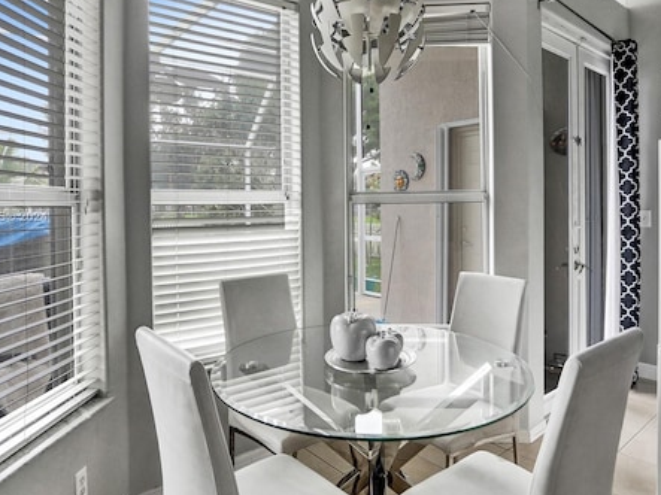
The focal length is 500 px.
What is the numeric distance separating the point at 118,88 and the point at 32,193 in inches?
25.7

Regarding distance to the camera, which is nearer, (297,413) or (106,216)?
(297,413)

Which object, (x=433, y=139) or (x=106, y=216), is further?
(x=433, y=139)

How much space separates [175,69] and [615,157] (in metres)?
3.18

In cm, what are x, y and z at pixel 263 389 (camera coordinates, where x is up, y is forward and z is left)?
(-48, 174, 23)

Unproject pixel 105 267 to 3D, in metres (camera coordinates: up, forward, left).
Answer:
(-0.08, 2.12, 0.94)

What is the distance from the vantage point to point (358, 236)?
293 cm

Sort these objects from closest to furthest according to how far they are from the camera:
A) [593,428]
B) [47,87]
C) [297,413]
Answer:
[593,428]
[297,413]
[47,87]

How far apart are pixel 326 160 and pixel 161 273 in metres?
1.09

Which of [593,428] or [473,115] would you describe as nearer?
[593,428]

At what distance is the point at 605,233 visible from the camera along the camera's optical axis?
146 inches

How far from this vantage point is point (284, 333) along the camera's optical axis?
236cm

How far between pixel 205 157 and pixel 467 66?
158 cm

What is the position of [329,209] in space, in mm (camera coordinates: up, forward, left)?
(222, 2875, 8)

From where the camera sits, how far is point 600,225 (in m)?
3.67

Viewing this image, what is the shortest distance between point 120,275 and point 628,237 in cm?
344

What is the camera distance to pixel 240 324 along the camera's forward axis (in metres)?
2.42

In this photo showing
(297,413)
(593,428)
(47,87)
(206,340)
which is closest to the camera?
(593,428)

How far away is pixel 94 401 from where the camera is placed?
6.90ft

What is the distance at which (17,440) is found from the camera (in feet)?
5.49

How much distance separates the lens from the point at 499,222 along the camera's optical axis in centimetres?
283

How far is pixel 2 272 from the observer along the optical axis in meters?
1.63

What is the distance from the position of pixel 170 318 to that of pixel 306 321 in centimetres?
75
